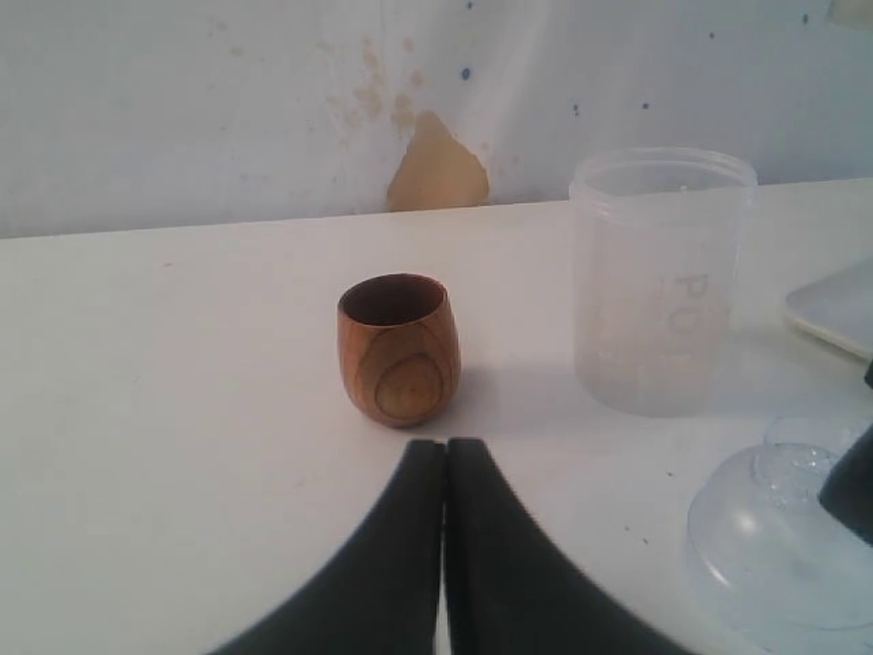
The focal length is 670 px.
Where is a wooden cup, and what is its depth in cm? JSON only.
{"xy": [397, 348], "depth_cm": 37.2}
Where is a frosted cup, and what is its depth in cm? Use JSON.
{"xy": [659, 280], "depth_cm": 36.0}
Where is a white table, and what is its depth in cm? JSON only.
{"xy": [165, 410], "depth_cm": 44.0}
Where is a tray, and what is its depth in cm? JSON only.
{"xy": [834, 303], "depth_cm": 48.4}
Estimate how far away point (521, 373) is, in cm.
45.1
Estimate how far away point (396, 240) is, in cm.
65.4
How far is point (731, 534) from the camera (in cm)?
32.5
